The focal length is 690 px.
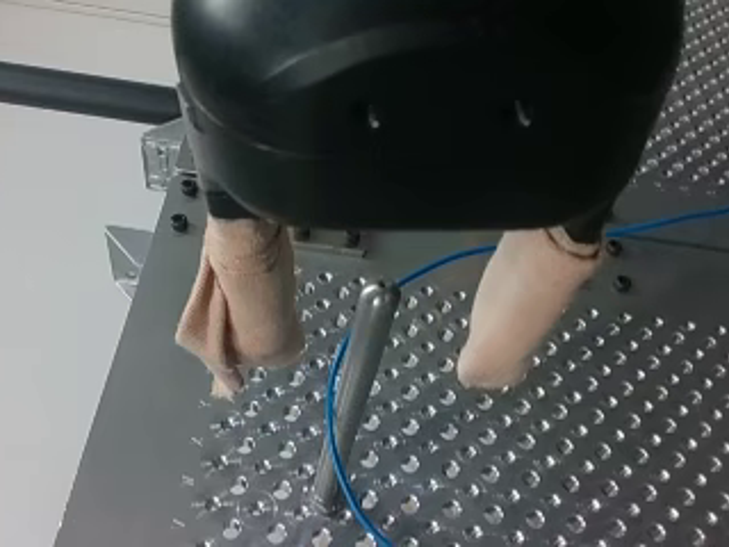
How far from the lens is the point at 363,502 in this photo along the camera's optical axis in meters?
0.32

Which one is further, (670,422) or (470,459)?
(670,422)

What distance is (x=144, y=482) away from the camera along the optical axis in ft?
1.02

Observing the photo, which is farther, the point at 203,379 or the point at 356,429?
the point at 203,379

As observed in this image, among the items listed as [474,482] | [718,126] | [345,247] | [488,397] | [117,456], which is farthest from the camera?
[718,126]

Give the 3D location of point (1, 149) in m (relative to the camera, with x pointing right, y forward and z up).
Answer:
(-0.259, 0.493, 0.088)

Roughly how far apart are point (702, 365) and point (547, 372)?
0.10 metres

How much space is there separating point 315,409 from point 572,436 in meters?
0.14

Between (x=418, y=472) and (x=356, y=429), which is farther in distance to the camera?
(x=418, y=472)

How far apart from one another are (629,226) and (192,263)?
28.2cm

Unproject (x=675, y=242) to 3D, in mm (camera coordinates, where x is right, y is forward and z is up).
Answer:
(206, 466, 20)

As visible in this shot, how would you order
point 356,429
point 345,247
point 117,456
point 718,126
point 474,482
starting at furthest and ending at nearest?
1. point 718,126
2. point 345,247
3. point 474,482
4. point 117,456
5. point 356,429

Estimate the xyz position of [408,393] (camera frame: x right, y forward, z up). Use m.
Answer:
(0.024, 0.365, -0.063)

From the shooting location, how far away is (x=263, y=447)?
329 mm

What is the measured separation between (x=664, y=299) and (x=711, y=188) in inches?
5.08

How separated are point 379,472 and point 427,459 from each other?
1.01 inches

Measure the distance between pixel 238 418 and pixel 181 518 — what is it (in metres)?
0.05

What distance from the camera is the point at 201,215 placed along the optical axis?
0.42 meters

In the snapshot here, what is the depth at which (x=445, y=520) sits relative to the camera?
1.052 ft

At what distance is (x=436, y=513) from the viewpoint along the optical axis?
32.2 cm

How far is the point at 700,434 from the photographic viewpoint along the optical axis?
0.38 m

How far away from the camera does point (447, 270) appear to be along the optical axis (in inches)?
16.57

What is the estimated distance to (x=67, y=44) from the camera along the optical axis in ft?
2.79
